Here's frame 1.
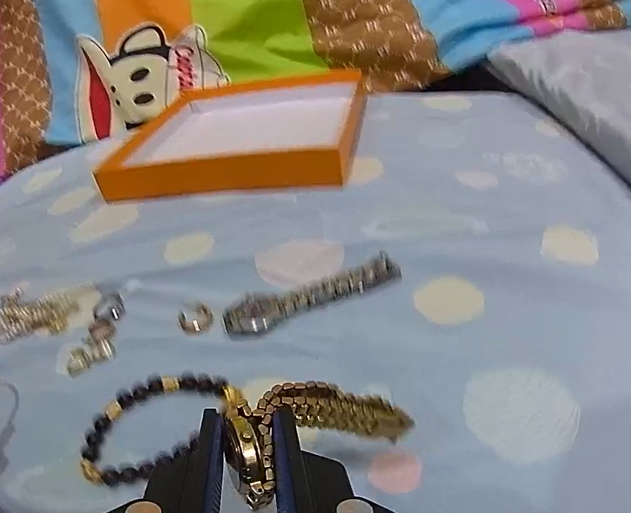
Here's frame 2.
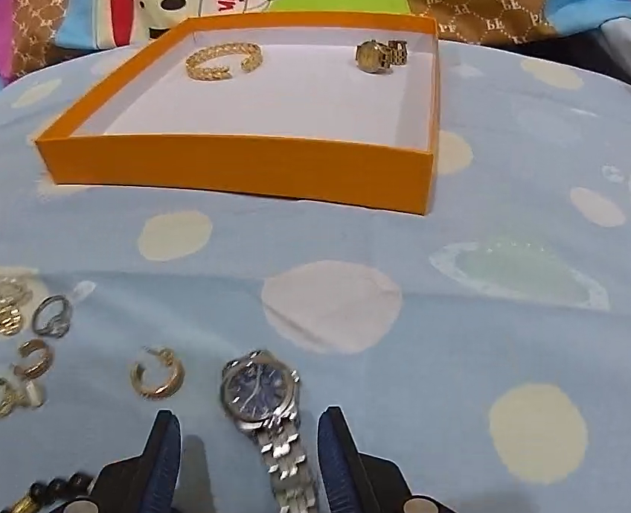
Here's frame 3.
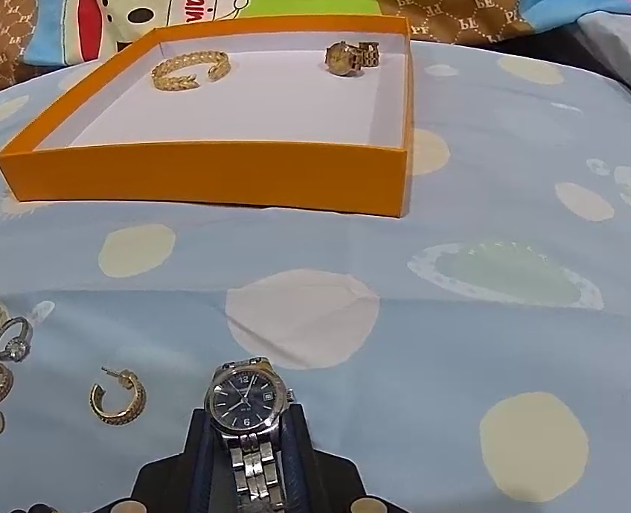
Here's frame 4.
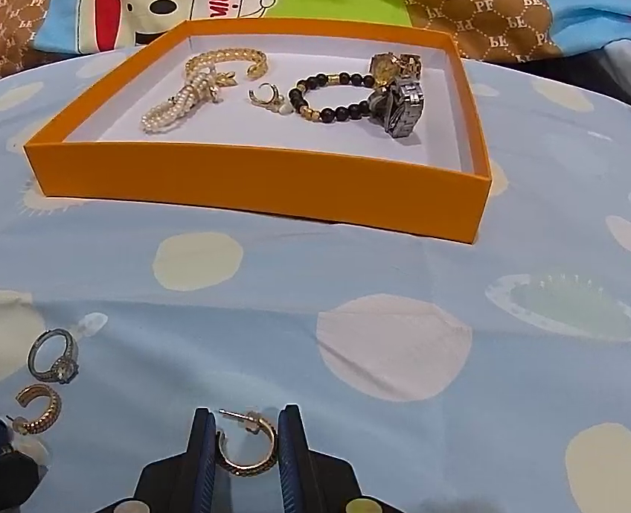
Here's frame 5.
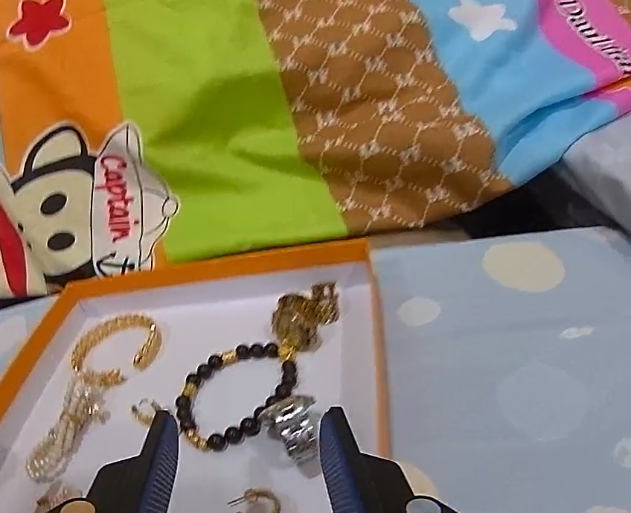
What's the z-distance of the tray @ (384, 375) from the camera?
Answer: 0.194 meters
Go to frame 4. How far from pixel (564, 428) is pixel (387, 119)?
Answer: 0.175 meters
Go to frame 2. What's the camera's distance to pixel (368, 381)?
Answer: 0.141 meters
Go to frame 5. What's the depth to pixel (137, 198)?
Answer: 0.401 meters
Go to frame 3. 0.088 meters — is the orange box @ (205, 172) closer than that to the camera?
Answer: No
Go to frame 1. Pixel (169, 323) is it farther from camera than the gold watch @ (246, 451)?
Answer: Yes
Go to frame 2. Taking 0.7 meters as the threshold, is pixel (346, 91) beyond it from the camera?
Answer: No
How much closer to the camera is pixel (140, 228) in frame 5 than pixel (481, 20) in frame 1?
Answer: 0.095 meters
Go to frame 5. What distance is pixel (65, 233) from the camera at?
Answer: 0.375 meters
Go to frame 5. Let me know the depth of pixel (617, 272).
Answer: 0.238 meters
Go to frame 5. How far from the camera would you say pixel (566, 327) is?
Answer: 0.212 meters
